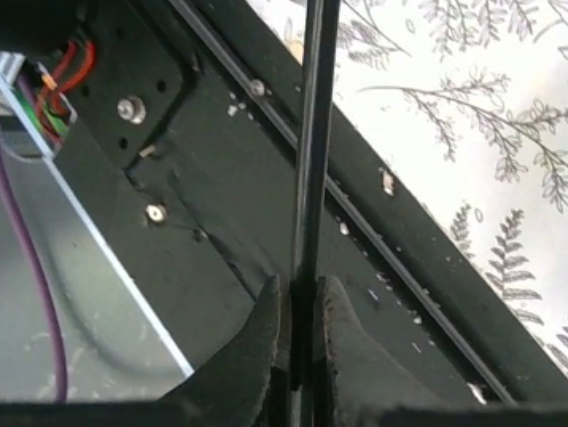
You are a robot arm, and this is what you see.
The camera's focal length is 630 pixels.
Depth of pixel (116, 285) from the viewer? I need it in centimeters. 35.6 centimeters
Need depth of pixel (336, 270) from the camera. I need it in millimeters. 277 millimeters
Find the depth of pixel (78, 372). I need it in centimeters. 38.4 centimeters
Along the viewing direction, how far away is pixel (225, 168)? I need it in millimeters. 304 millimeters
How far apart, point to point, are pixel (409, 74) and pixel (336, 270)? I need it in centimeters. 9.0 centimeters
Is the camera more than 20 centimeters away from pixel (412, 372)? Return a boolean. True
